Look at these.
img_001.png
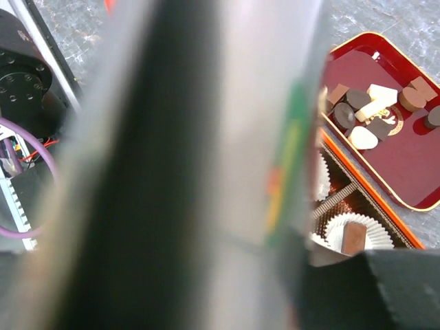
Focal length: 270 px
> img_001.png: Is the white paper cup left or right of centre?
right
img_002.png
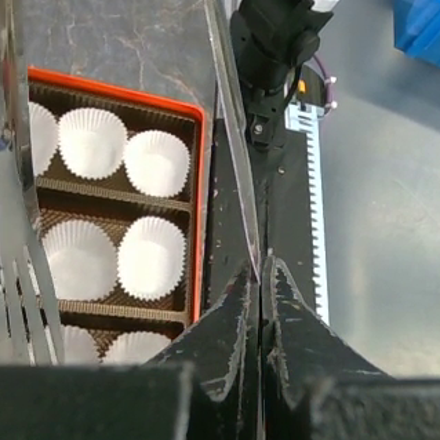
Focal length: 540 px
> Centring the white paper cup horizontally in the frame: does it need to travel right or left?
right
